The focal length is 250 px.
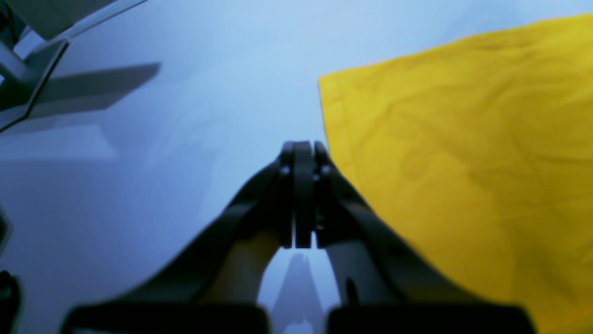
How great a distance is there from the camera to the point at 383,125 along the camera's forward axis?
0.736ft

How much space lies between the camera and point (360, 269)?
7.0cm

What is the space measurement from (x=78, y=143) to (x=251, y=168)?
32.9cm

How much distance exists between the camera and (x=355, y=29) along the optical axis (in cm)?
28.4

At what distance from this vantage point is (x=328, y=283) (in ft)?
0.620

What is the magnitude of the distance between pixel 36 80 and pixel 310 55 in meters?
0.642

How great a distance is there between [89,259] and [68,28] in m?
0.701

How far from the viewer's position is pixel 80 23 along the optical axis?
2.048ft

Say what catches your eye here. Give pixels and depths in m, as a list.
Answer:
- T-shirt [463,162]: 0.192 m

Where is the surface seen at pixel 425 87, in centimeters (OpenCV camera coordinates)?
(11.1, -7.4, 22.6)

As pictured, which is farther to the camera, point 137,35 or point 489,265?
point 137,35

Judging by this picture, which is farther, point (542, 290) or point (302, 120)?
point (302, 120)

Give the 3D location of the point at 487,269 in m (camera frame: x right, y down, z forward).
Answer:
(0.120, 0.065, 0.161)

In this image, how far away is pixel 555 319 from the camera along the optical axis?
14.1 centimetres

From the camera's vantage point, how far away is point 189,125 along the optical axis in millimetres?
317

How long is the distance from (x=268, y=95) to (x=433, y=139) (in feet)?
0.588

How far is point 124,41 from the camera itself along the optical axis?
1.592ft

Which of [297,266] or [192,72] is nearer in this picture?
[297,266]
